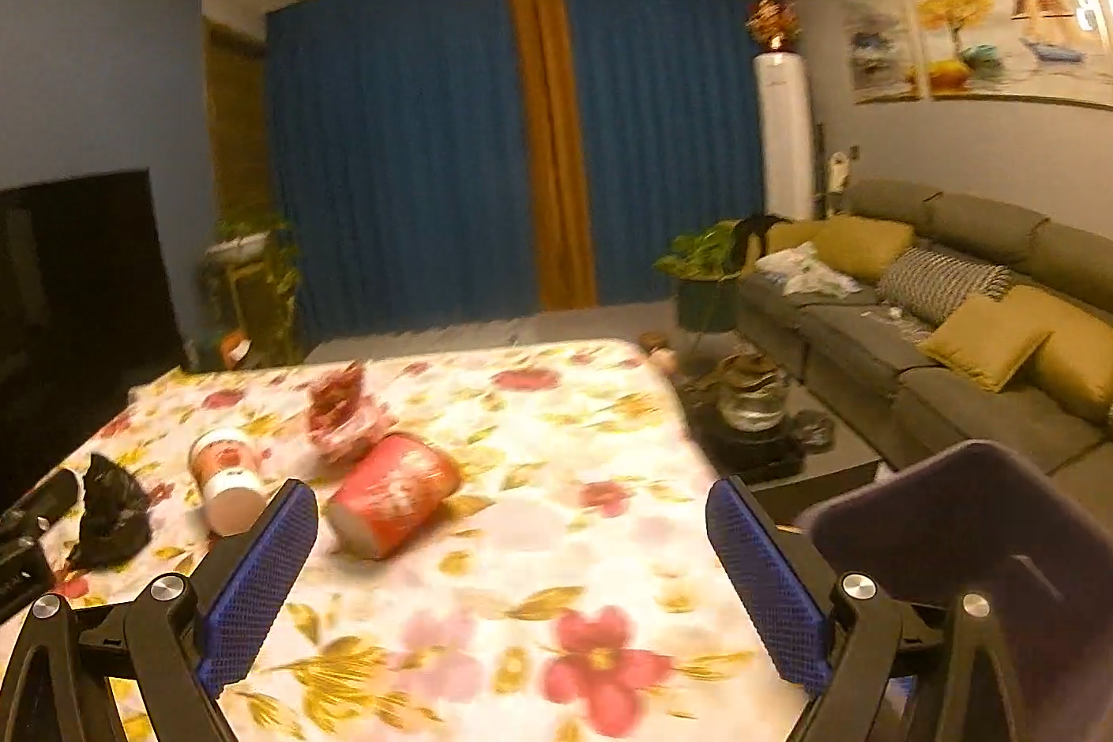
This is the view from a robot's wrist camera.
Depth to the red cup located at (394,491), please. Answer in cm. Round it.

about 31 centimeters

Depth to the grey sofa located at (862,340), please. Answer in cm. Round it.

about 140 centimeters

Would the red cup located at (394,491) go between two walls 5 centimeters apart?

no

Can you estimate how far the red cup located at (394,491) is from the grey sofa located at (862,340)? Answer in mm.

about 1712 millimeters

